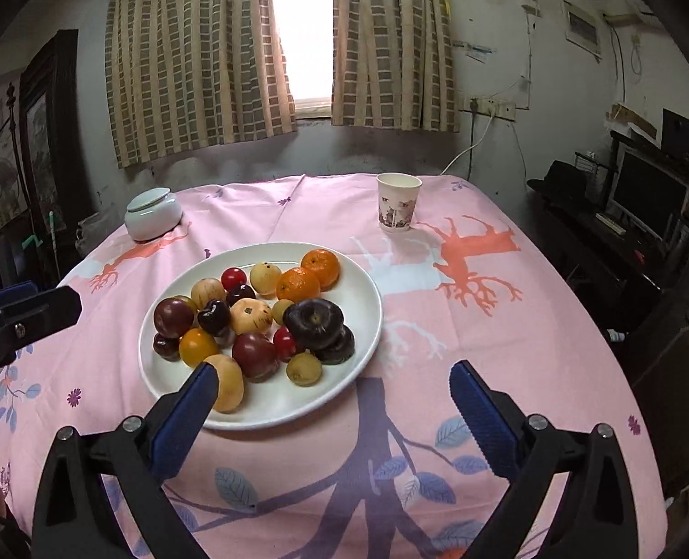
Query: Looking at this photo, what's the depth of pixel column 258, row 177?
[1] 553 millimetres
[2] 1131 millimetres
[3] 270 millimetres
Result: 2
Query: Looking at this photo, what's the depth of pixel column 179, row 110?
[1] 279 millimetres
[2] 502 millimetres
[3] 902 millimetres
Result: 3
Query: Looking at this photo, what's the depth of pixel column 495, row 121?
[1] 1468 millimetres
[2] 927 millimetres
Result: 2
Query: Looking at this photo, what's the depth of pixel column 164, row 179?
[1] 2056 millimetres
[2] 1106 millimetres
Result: 2
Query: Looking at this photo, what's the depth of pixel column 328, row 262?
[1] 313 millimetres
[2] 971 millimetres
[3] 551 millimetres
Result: 1
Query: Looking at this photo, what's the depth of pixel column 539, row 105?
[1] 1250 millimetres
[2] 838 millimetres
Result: 2
